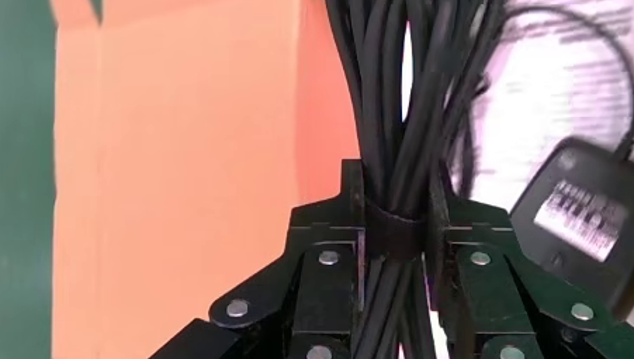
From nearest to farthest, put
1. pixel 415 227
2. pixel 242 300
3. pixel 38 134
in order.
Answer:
pixel 242 300 → pixel 415 227 → pixel 38 134

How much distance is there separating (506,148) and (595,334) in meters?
0.182

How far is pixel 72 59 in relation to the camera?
0.527m

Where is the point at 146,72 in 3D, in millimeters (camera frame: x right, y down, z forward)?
(-123, -78, 456)

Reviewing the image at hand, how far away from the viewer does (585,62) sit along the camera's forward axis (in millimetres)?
247

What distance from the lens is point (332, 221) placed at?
0.458ft

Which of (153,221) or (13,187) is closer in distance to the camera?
(153,221)

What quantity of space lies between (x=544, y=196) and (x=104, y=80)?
370 millimetres

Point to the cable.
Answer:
[412,35]

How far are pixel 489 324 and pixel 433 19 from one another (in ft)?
0.242

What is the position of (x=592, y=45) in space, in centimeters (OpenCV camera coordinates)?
(11.5, -5.6, 24.5)

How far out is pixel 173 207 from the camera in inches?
17.26

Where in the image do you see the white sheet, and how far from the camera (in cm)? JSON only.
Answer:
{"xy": [567, 62], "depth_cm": 25.3}

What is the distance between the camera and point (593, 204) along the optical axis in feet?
0.752

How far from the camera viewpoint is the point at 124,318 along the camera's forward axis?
486mm

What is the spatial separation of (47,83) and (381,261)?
487mm

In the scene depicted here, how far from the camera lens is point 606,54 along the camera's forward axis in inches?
9.50

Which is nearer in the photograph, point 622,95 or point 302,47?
point 622,95

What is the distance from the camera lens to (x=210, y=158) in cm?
41.0
